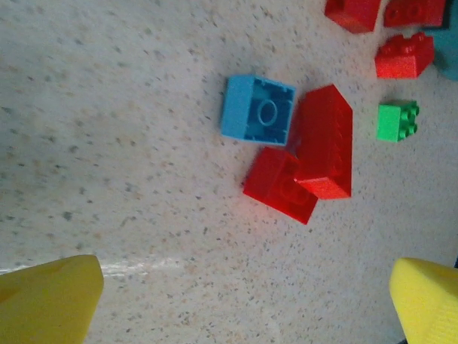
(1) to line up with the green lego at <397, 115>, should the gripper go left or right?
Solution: Right
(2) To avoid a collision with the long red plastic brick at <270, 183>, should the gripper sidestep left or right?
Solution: Left
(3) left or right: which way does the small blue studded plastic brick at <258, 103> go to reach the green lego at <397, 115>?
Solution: Right
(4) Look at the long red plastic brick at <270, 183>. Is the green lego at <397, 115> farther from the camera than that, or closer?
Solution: Farther
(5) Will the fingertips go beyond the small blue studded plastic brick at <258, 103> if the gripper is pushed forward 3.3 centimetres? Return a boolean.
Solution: False
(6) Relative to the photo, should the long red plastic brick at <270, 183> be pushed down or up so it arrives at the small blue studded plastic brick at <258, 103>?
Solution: Up
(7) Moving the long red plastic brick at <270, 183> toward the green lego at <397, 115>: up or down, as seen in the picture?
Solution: Up
